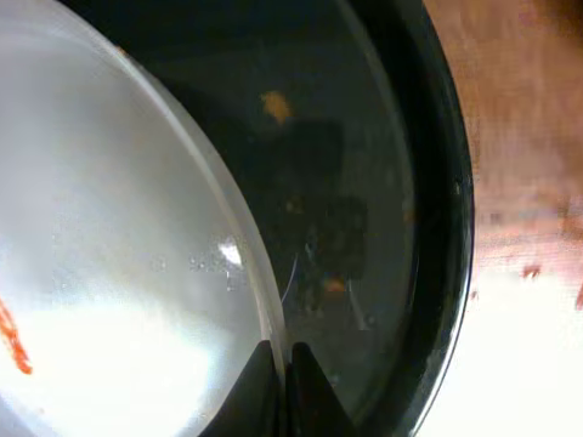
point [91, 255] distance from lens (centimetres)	14
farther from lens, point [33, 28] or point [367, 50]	point [367, 50]
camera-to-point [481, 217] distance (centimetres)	17
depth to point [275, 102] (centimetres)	16
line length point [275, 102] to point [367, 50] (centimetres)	4
